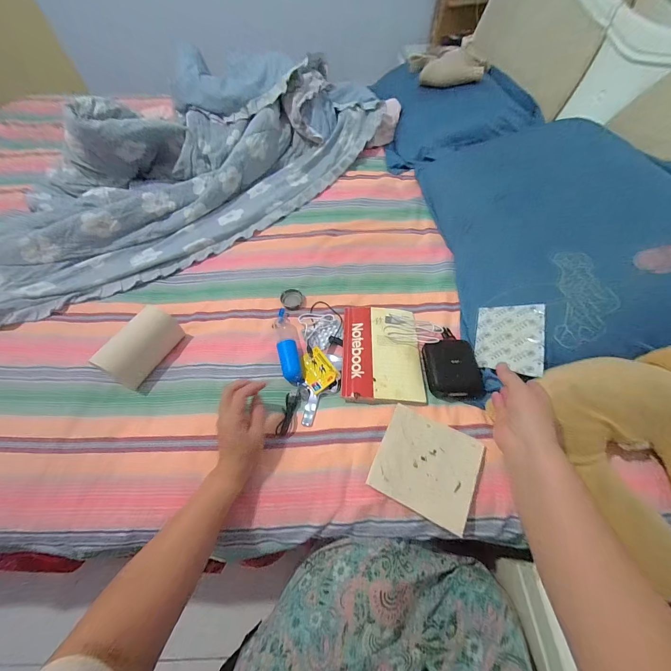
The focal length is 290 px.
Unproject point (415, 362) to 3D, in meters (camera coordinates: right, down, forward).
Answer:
(0.143, 0.048, 0.516)

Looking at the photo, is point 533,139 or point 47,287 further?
point 533,139

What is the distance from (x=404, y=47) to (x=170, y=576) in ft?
7.61

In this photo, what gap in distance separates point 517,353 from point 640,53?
78.9cm

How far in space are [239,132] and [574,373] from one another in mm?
973

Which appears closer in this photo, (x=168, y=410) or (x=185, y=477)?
(x=185, y=477)

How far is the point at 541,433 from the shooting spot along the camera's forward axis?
300mm

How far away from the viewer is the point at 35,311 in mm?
585

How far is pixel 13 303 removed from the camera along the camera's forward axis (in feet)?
1.90

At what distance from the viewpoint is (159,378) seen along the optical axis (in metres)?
0.52

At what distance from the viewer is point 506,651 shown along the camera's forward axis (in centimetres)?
36.4

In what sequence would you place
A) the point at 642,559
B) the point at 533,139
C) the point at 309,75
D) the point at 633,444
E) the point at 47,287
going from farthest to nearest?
1. the point at 309,75
2. the point at 533,139
3. the point at 47,287
4. the point at 633,444
5. the point at 642,559

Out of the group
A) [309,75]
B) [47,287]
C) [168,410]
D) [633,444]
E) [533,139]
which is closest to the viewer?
[633,444]

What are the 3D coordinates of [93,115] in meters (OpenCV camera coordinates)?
(-0.557, -0.506, 0.665)

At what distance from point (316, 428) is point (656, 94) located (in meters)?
0.97

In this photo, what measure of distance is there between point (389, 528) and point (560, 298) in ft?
1.46

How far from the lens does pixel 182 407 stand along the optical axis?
493mm

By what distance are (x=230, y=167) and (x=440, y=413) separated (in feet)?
2.52

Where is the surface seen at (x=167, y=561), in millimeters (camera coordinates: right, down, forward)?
(-187, 253, 323)

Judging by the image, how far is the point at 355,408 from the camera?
47.4 centimetres

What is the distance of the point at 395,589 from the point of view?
0.39 metres

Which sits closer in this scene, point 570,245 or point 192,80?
point 570,245

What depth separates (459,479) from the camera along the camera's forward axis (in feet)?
1.36
